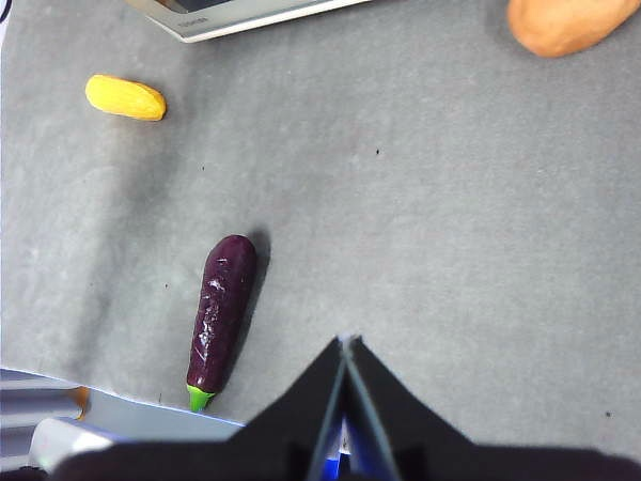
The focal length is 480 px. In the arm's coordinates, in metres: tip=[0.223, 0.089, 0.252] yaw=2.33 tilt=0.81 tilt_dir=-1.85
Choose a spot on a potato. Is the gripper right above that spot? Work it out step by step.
Potato: pixel (551, 27)
Spot straight below the gripper: (511, 385)
Gap right in the picture ≈ 0.058 m
Gap up in the picture ≈ 0.234 m
Picture right, in the arm's axes = (cos(yaw), sin(yaw)) = (cos(2.33), sin(2.33)) = (-0.688, 0.725)
Picture up, in the arm's axes = (-sin(yaw), cos(yaw)) = (-0.725, -0.688)
Move = gap right × picture right + gap up × picture up = 0.058 × (-0.688, 0.725) + 0.234 × (-0.725, -0.688) = (-0.210, -0.119) m
Target = tip + move = (0.223, 0.089) + (-0.210, -0.119) = (0.013, -0.030) m
Length of the move = √((-0.210)² + (-0.119)²) = 0.241 m
Lined up (within 0.02 m)? 0.241 ≥ 0.02, so no
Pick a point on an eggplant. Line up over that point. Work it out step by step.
Eggplant: pixel (231, 261)
Spot straight below the gripper: (511, 385)
Gap right in the picture ≈ -0.231 m
Gap up in the picture ≈ 0.110 m
Picture right, in the arm's axes = (cos(yaw), sin(yaw)) = (cos(2.33), sin(2.33)) = (-0.688, 0.725)
Picture up, in the arm's axes = (-sin(yaw), cos(yaw)) = (-0.725, -0.688)
Move = gap right × picture right + gap up × picture up = -0.231 × (-0.688, 0.725) + 0.110 × (-0.725, -0.688) = (0.079, -0.243) m
Target = tip + move = (0.223, 0.089) + (0.079, -0.243) = (0.302, -0.154) m
Length of the move = √(0.079² + (-0.243)²) = 0.256 m
Lined up to begin with (within 0.02 m)? 0.256 ≥ 0.02, so no
